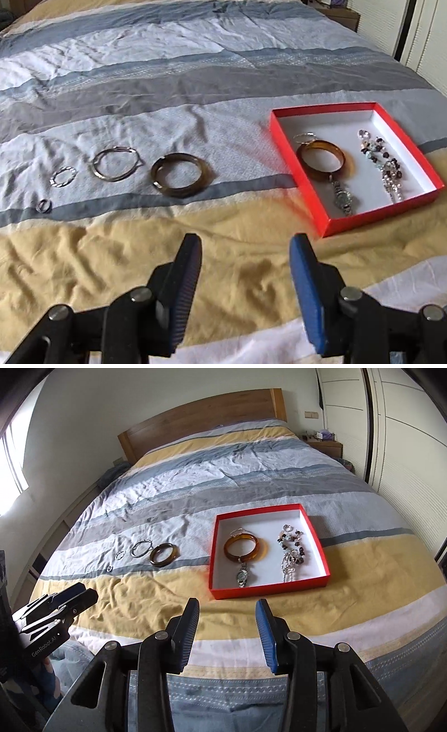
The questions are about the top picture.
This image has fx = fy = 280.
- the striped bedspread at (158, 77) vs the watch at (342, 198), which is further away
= striped bedspread
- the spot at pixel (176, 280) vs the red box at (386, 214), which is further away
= red box at (386, 214)
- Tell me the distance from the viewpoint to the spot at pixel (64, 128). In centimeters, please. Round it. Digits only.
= 44
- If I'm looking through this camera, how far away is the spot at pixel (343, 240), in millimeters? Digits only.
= 296
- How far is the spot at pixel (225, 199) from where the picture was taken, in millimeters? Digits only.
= 346
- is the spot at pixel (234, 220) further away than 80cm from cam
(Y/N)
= N
